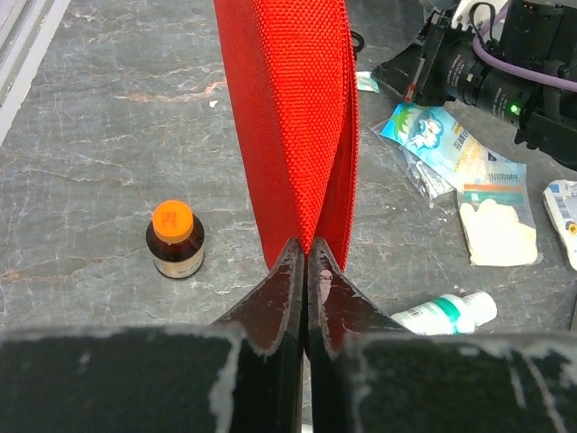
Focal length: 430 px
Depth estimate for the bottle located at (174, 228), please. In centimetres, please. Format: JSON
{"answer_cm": 31}
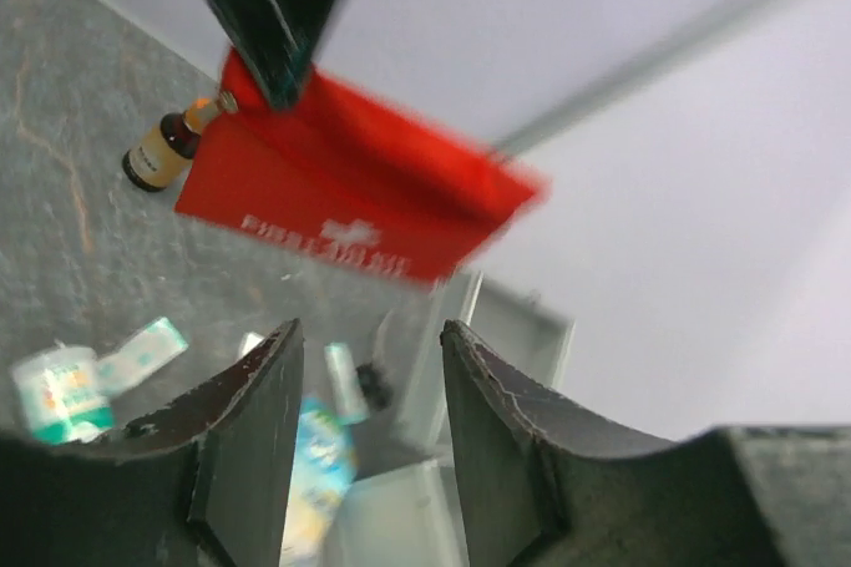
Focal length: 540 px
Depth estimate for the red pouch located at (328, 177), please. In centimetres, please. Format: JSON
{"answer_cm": 30}
